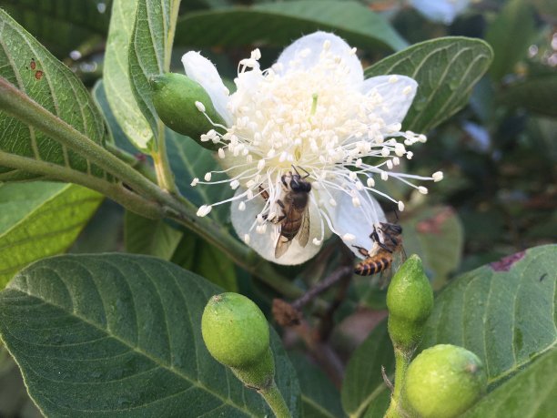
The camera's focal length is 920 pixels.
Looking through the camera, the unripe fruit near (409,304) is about 0.116 m away.
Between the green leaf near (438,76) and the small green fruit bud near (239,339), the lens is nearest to the small green fruit bud.
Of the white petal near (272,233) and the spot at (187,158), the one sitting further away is the spot at (187,158).
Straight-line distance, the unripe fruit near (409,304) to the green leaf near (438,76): 0.047 m.
